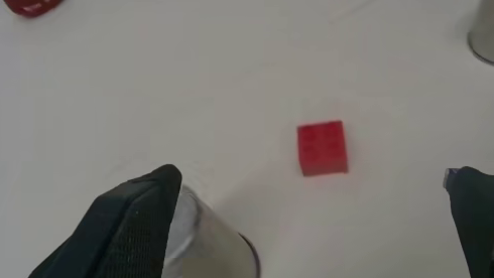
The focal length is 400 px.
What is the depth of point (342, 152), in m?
0.251
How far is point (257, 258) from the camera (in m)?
0.248
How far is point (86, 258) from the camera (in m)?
0.061
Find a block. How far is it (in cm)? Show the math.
Location: (321, 140)
Edges: (319, 123), (324, 173)
Size in the image = √((324 − 319)² + (173 − 123)²) = 50 px
True size ≈ 3.3 cm
Depth = focal length × true size ÷ size in the image = 400 × 3.3 ÷ 50 = 26.4 cm
